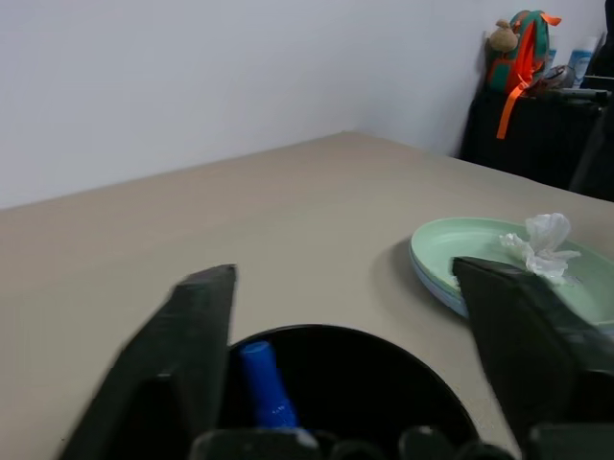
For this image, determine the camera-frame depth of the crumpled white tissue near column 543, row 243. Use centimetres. Around 36.7 centimetres.
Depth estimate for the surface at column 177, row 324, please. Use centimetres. Around 6.7 centimetres.
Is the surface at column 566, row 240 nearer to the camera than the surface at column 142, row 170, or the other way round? The surface at column 566, row 240.
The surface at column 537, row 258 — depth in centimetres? Around 36.4 centimetres.
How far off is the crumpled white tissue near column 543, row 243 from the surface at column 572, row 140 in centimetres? Around 88.1 centimetres.
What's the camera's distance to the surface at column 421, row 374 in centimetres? Around 16.4 centimetres.
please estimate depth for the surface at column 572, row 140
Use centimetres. Around 103.8 centimetres.
